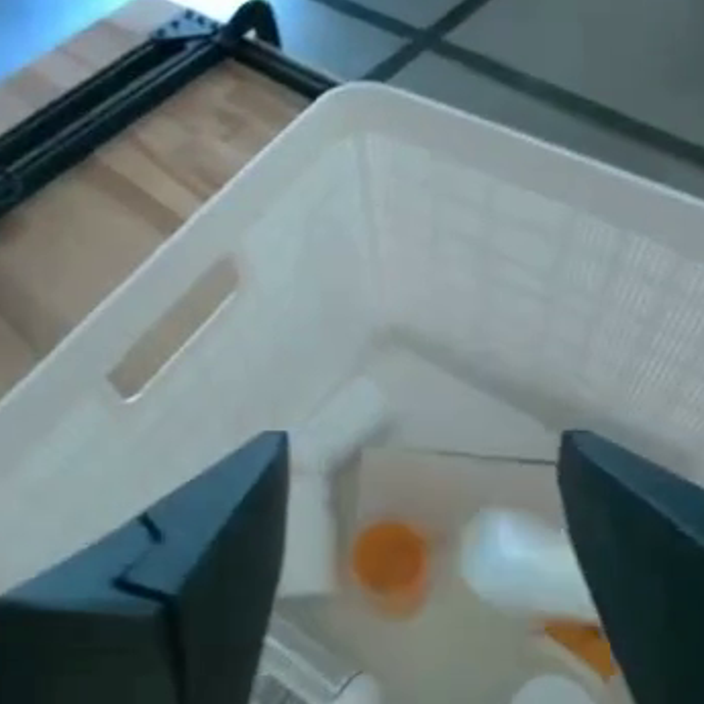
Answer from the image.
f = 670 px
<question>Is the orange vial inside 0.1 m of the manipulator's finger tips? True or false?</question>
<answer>False.</answer>
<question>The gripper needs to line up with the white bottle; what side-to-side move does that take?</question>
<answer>Right 0.063 m.</answer>
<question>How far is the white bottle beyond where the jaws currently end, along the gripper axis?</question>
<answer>Around 0.208 m.</answer>
